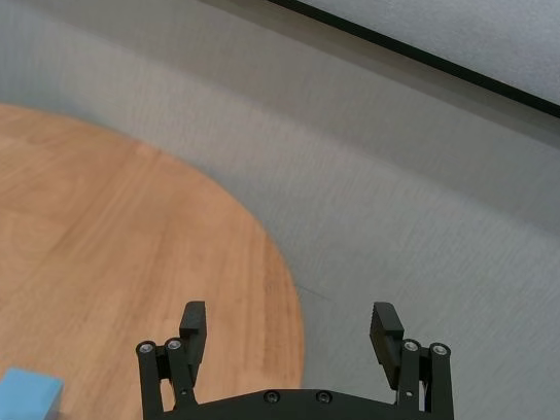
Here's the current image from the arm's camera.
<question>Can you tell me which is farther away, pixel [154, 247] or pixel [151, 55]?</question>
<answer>Pixel [151, 55]</answer>
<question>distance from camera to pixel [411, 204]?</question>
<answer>21.0 inches</answer>
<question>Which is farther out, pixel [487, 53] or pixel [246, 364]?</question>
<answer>Pixel [487, 53]</answer>
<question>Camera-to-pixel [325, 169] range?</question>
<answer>21.3 inches</answer>
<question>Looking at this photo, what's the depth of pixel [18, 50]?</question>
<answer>22.5 inches</answer>
